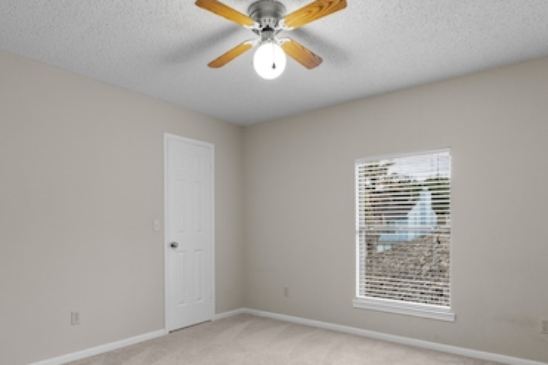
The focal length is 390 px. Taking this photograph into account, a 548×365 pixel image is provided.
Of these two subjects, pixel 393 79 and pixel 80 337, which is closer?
pixel 80 337

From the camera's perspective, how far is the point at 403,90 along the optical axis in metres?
4.24

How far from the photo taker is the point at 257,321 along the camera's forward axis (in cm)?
475

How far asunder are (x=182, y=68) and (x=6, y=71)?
54.9 inches

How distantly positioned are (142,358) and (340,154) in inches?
119

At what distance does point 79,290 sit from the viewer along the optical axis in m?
3.41

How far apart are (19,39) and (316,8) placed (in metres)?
2.25

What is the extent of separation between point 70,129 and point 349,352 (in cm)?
332

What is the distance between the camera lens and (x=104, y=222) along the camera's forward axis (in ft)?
12.2

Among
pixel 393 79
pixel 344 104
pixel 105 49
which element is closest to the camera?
pixel 105 49

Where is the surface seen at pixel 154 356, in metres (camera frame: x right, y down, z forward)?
(-1.11, 1.61, 3.39)

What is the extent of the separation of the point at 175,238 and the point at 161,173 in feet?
2.47

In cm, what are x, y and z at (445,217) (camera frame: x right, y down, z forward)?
(165, 37, 388)

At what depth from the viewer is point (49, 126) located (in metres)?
3.39

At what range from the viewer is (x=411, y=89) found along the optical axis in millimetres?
4191

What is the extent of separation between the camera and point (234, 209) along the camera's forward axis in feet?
17.3

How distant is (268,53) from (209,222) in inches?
110

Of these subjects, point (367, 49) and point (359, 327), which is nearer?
point (367, 49)

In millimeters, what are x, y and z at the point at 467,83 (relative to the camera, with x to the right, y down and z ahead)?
(1772, -881, 3870)

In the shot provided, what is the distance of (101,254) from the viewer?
3.64 metres

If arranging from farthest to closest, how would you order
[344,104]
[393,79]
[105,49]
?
[344,104]
[393,79]
[105,49]

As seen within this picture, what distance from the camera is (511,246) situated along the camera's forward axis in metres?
3.49

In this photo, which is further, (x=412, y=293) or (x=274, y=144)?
(x=274, y=144)
